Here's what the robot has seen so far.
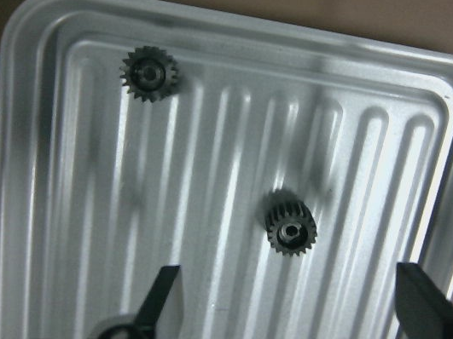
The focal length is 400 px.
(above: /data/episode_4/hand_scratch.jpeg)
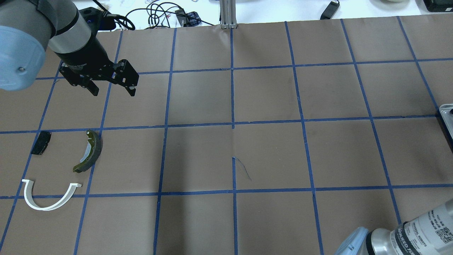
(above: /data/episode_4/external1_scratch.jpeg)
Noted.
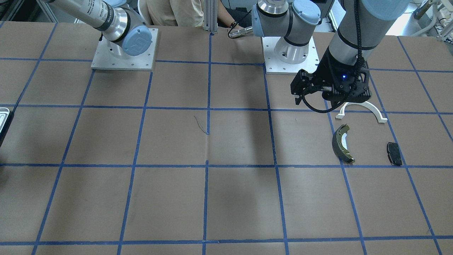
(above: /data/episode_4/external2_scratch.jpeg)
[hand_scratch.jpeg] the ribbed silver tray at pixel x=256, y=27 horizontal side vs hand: Left.
